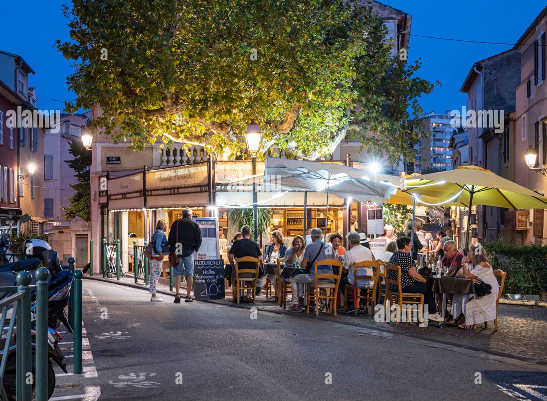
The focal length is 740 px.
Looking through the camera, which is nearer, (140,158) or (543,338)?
(543,338)

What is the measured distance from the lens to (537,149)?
24.7m

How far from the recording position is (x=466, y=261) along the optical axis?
1232 centimetres

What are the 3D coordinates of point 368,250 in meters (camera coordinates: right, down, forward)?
(1.78, 0.94, 13.82)

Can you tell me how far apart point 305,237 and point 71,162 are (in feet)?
89.8

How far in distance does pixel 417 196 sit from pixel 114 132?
14.5m

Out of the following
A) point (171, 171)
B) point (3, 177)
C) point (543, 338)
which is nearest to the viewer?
point (543, 338)

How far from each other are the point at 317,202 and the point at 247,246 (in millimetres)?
8324

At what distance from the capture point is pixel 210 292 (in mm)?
16263

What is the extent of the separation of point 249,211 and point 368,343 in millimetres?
12023

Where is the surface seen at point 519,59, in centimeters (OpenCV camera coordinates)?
(1310, -755, 3977)

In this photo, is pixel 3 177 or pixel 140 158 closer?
pixel 140 158

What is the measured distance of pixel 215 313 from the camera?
13792 millimetres

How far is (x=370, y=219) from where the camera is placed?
22.7m

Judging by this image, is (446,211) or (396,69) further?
(446,211)

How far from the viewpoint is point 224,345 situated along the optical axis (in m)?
9.77

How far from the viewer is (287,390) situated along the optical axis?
7.03m

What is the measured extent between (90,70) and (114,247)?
7.17 metres

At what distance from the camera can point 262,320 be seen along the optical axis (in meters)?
12.8

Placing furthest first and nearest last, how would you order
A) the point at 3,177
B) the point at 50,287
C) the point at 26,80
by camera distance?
1. the point at 26,80
2. the point at 3,177
3. the point at 50,287

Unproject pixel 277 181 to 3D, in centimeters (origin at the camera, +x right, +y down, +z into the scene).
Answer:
(8, -39, 1538)

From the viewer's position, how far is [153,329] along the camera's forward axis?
1142 cm

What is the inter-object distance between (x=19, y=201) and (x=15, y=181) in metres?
1.70
